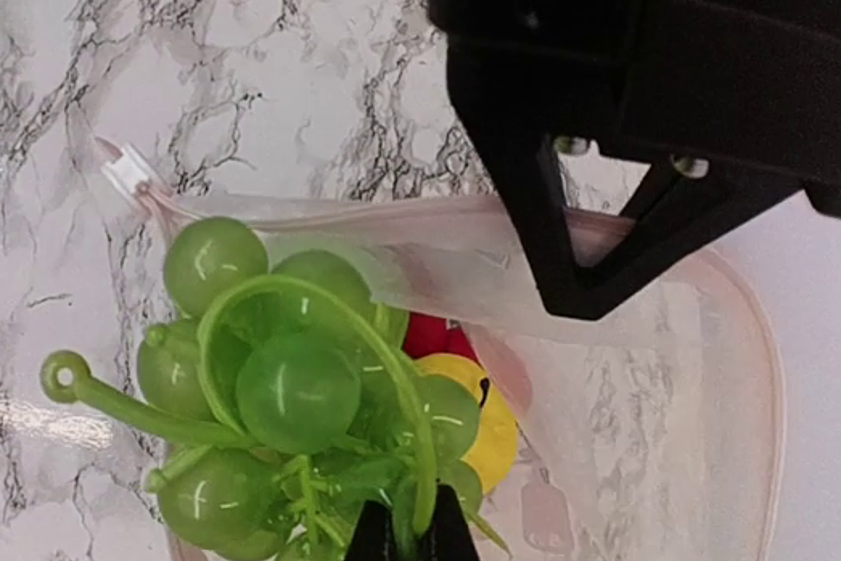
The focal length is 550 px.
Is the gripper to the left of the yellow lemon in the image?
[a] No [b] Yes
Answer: [b]
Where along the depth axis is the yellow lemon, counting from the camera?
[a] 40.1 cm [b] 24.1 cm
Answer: [b]
